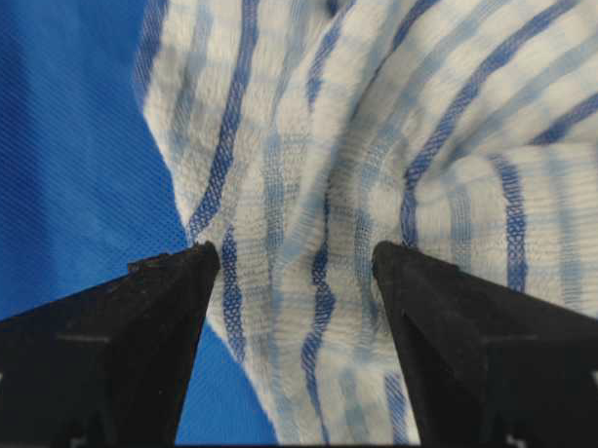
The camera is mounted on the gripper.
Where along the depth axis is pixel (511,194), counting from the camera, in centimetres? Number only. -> 15.0
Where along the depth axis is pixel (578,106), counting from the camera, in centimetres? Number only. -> 16.1
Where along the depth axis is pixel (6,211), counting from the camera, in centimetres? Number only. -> 16.6
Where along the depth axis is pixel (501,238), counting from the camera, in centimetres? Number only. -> 16.5
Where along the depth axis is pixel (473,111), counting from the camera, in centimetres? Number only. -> 16.9
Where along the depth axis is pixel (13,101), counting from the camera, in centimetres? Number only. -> 16.4
